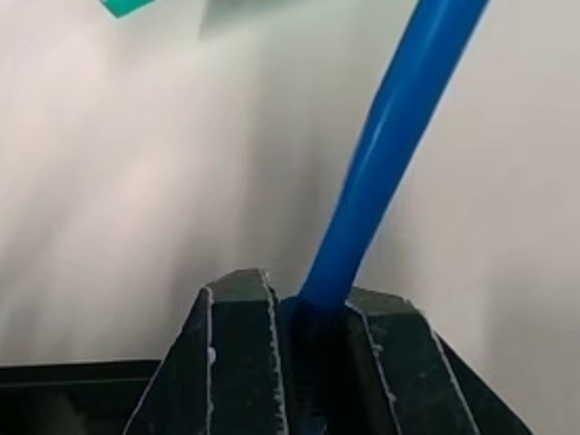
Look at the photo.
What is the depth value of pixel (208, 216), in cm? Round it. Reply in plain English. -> Along the camera's viewing axis, pixel (208, 216) is 20 cm out.
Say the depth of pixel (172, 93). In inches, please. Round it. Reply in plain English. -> The depth of pixel (172, 93) is 9 in.
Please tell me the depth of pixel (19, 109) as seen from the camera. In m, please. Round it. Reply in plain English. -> The distance from the camera to pixel (19, 109) is 0.28 m.
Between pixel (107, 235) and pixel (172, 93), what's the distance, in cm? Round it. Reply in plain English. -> The direct distance between pixel (107, 235) and pixel (172, 93) works out to 5 cm.
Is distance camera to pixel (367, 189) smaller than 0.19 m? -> yes
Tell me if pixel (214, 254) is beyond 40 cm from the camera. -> no
